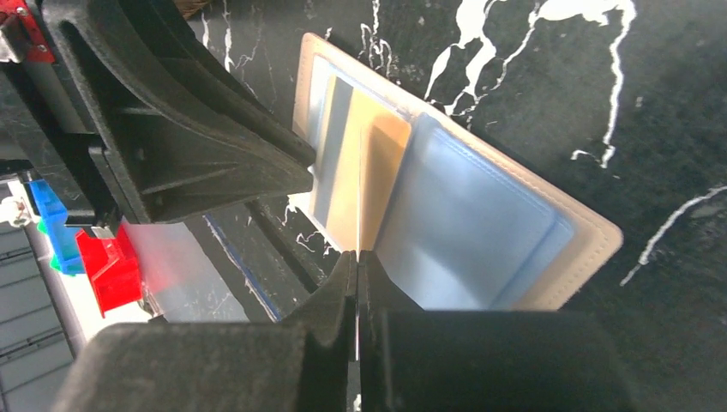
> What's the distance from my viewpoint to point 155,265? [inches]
24.8 in.
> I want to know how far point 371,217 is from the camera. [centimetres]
18.4 cm.
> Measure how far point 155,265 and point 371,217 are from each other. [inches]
22.9 in.
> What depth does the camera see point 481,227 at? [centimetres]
14.2 cm.
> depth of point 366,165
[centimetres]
17.5 cm.
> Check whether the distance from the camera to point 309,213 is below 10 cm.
No.
